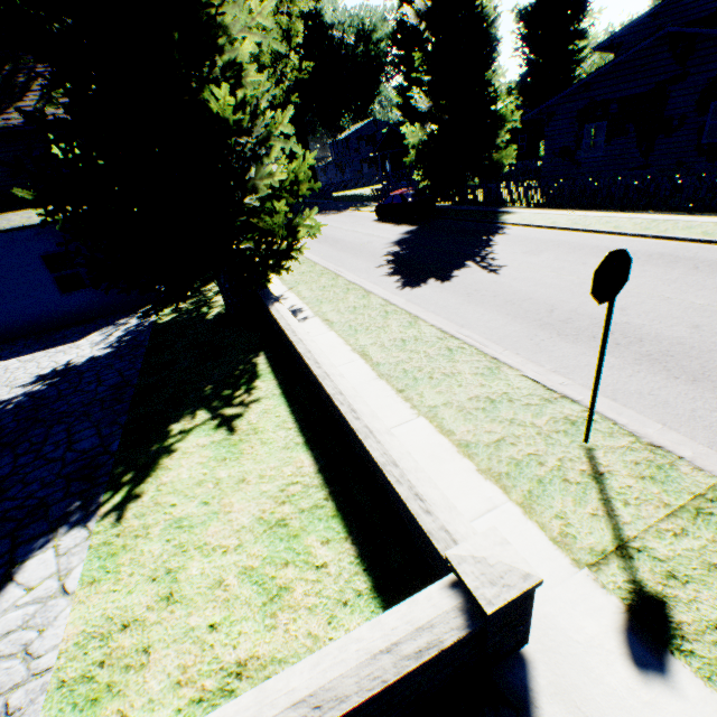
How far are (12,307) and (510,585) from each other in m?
17.1

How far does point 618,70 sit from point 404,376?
853 inches

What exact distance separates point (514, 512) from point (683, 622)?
1.37 m

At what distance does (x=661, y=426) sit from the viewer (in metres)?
4.58

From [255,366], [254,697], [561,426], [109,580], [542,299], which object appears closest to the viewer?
[254,697]

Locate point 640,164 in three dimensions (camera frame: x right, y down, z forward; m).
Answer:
(14.40, -9.94, 18.33)

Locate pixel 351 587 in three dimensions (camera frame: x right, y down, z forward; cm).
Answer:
(-7, 218, 342)

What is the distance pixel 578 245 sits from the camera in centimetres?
1201

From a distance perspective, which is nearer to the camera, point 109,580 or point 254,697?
point 254,697

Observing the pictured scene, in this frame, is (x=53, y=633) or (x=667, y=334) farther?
(x=667, y=334)

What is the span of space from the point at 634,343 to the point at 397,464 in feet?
17.8

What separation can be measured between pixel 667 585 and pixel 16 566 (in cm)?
671

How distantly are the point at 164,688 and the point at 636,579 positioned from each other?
4022mm

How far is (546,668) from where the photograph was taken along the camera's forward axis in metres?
2.60

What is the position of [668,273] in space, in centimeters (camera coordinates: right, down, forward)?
(757, -207, 876)

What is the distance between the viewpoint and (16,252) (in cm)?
1213

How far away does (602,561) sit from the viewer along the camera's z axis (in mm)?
3170

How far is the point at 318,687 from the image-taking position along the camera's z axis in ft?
6.93

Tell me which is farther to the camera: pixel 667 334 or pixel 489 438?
pixel 667 334

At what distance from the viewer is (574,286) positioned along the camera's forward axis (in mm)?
9008

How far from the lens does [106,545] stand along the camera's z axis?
4.29 metres

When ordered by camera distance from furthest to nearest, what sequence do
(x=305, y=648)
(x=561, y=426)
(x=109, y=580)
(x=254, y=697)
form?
(x=561, y=426), (x=109, y=580), (x=305, y=648), (x=254, y=697)

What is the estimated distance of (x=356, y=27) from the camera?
133ft
